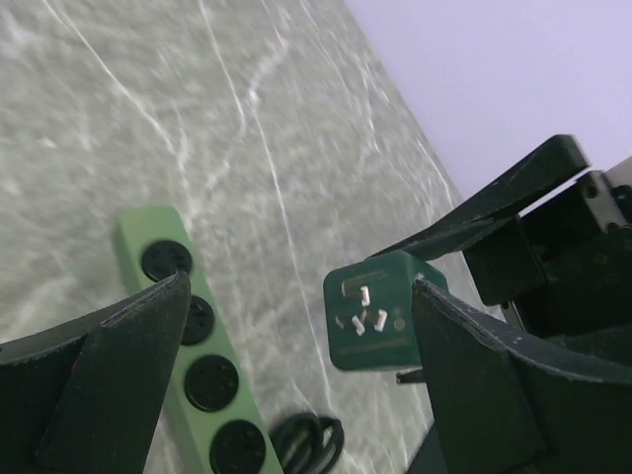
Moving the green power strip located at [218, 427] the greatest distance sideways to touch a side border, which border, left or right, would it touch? Right.
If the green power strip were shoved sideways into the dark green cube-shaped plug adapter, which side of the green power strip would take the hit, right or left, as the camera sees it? Right.
